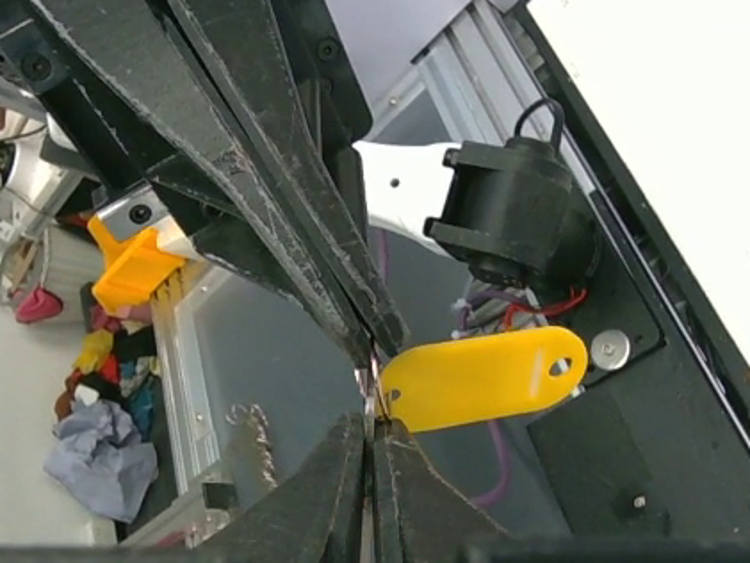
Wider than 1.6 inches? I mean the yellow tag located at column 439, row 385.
No

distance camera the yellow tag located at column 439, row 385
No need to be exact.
14 centimeters

